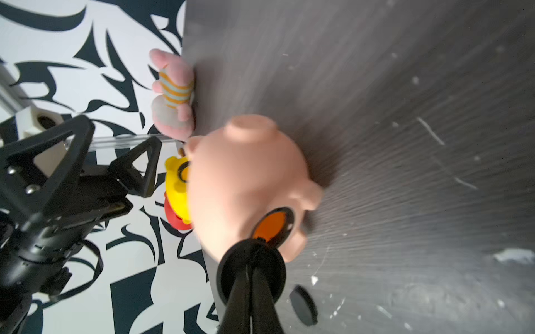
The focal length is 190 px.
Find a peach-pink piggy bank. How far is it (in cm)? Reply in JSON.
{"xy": [251, 188], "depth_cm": 12.1}
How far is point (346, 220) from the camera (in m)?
0.14
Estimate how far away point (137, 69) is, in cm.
53.6
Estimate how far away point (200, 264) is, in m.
0.73
